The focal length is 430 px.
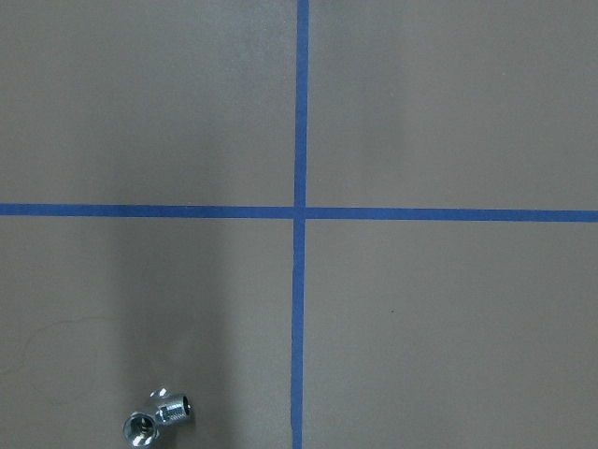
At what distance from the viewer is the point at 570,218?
0.380 metres

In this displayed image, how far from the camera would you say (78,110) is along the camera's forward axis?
1.193 feet

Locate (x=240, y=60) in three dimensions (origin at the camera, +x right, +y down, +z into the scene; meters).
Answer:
(-0.050, -0.139, 0.369)

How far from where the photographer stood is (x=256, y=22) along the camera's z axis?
1.211 ft

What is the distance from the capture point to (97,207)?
364 mm

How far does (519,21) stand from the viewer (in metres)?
0.378

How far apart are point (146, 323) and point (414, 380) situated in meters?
0.236

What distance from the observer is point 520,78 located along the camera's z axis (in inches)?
14.88

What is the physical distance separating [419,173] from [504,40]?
0.139m

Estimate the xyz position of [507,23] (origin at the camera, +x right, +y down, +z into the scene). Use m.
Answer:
(0.183, -0.175, 0.377)

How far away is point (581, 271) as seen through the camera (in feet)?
1.250

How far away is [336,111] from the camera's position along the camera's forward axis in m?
0.372

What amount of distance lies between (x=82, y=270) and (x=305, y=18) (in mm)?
287

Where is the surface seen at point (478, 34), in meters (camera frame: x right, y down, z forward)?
(0.157, -0.165, 0.376)

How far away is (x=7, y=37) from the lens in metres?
0.361

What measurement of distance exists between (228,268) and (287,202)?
0.076m

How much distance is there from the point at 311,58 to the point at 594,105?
0.254m

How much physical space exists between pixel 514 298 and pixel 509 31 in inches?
9.25
